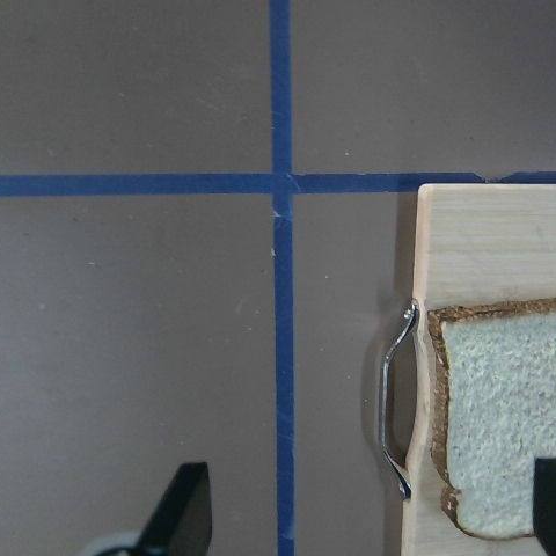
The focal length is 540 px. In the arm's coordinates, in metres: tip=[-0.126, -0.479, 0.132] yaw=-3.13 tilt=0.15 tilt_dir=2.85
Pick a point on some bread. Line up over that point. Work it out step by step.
Bread: pixel (527, 370)
Going straight down, the gripper lands at: (314, 351)
Offset right in the image: about 0.113 m
Offset up in the image: about -0.010 m
Image right, in the arm's axes = (cos(yaw), sin(yaw)) = (cos(-3.13), sin(-3.13)) = (-1.000, -0.012)
Image up, in the arm's axes = (-sin(yaw), cos(yaw)) = (0.012, -1.000)
Move = offset right * image right + offset up * image up = 0.113 * (-1.000, -0.012) + (-0.010) * (0.012, -1.000) = (-0.113, 0.009) m
New position = tip + move = (-0.126, -0.479) + (-0.113, 0.009) = (-0.239, -0.470) m
Length of the move = sqrt((-0.113)^2 + 0.009^2) = 0.113 m
Lined up to begin with (within 0.02 m)? 0.113 >= 0.02, so no
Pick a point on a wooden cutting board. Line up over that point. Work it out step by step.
Wooden cutting board: pixel (491, 242)
Going straight down, the gripper lands at: (314, 351)
Offset right in the image: about 0.094 m
Offset up in the image: about 0.059 m
Image right, in the arm's axes = (cos(yaw), sin(yaw)) = (cos(-3.13), sin(-3.13)) = (-1.000, -0.012)
Image up, in the arm's axes = (-sin(yaw), cos(yaw)) = (0.012, -1.000)
Move = offset right * image right + offset up * image up = 0.094 * (-1.000, -0.012) + 0.059 * (0.012, -1.000) = (-0.093, -0.060) m
New position = tip + move = (-0.126, -0.479) + (-0.093, -0.060) = (-0.219, -0.539) m
Length of the move = sqrt((-0.093)^2 + (-0.060)^2) = 0.111 m
Lined up to begin with (within 0.02 m)? 0.111 >= 0.02, so no
